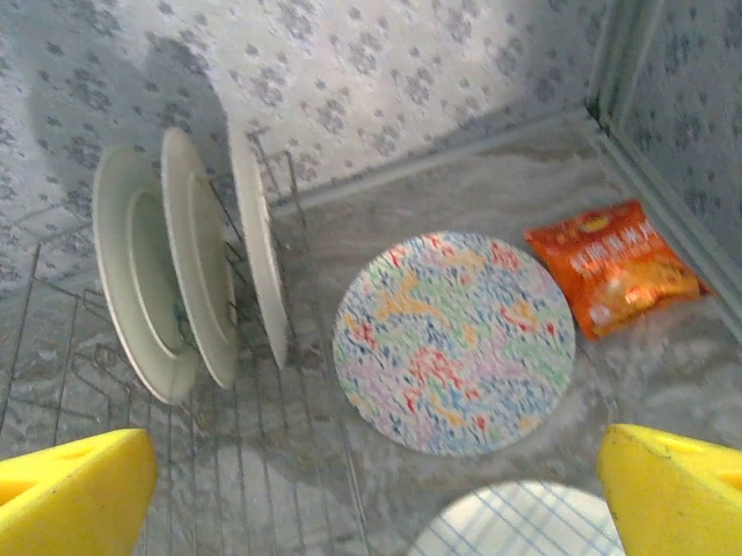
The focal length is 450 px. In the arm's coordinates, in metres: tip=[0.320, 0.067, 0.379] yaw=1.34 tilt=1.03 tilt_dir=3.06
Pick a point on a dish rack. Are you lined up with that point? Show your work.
Dish rack: at (274, 468)
Where the gripper would land, going straight down: (477, 535)
Gap right in the picture ≈ -0.195 m
Gap up in the picture ≈ 0.065 m
Picture right, in the arm's axes = (cos(yaw), sin(yaw)) = (cos(1.34), sin(1.34)) = (0.229, 0.973)
Picture up, in the arm's axes = (-sin(yaw), cos(yaw)) = (-0.973, 0.229)
Move = gap right × picture right + gap up × picture up = -0.195 × (0.229, 0.973) + 0.065 × (-0.973, 0.229) = (-0.108, -0.175) m
Target = tip + move = (0.320, 0.067) + (-0.108, -0.175) = (0.212, -0.108) m
Length of the move = √((-0.108)² + (-0.175)²) = 0.206 m
Lined up (within 0.02 m)? 0.206 ≥ 0.02, so no
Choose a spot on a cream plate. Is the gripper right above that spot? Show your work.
Cream plate: at (191, 205)
Where the gripper would land, going straight down: (477, 535)
Gap right in the picture ≈ -0.194 m
Gap up in the picture ≈ 0.240 m
Picture right, in the arm's axes = (cos(yaw), sin(yaw)) = (cos(1.34), sin(1.34)) = (0.229, 0.973)
Picture up, in the arm's axes = (-sin(yaw), cos(yaw)) = (-0.973, 0.229)
Move = gap right × picture right + gap up × picture up = -0.194 × (0.229, 0.973) + 0.240 × (-0.973, 0.229) = (-0.278, -0.134) m
Target = tip + move = (0.320, 0.067) + (-0.278, -0.134) = (0.042, -0.067) m
Length of the move = √((-0.278)² + (-0.134)²) = 0.309 m
Lined up (within 0.02 m)? 0.309 ≥ 0.02, so no
